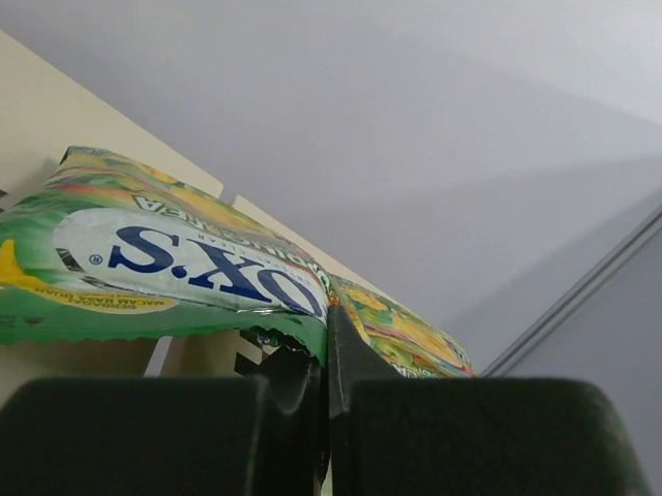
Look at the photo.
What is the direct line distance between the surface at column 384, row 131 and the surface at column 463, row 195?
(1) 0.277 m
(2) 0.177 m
2
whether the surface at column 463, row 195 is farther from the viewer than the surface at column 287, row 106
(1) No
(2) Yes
2
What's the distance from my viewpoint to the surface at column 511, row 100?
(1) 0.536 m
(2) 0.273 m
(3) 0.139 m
1
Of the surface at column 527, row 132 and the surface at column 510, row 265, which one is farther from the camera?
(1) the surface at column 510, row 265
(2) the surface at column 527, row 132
1
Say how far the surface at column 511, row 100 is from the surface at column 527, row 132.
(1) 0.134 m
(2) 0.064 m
2
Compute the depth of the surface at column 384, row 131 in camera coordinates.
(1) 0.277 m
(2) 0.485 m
2
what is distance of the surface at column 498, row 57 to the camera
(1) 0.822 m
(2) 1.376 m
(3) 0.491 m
3
